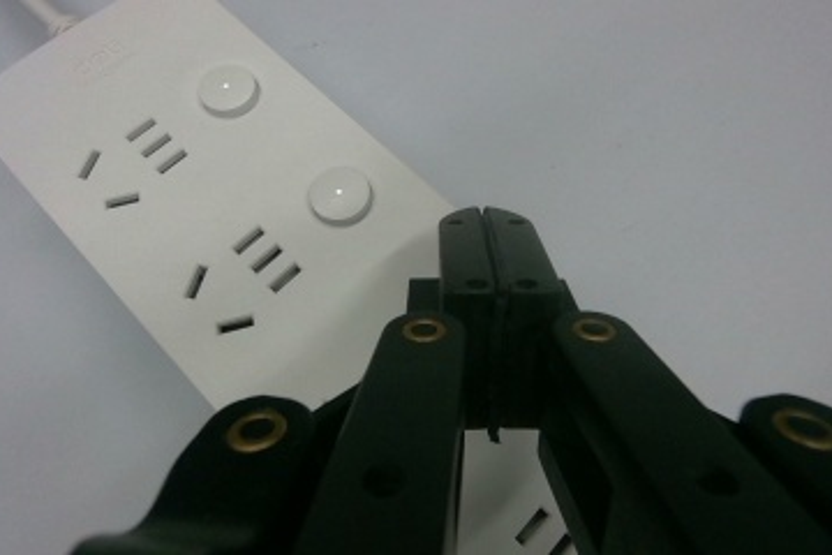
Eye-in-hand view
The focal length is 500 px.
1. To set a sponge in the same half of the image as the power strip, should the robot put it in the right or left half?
left
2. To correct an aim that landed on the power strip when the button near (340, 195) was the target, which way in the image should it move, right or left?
right
